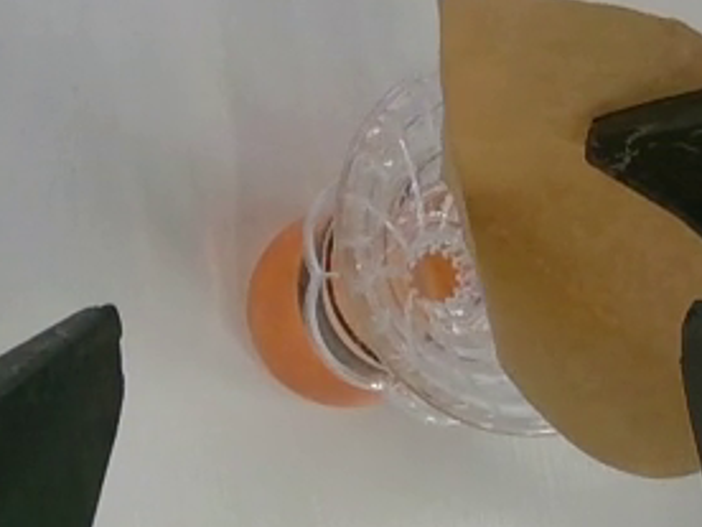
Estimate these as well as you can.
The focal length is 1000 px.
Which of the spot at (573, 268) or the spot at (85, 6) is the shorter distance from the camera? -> the spot at (573, 268)
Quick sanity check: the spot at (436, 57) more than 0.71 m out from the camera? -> no
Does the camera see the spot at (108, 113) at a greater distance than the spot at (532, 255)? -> yes
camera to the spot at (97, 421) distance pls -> 0.141 m
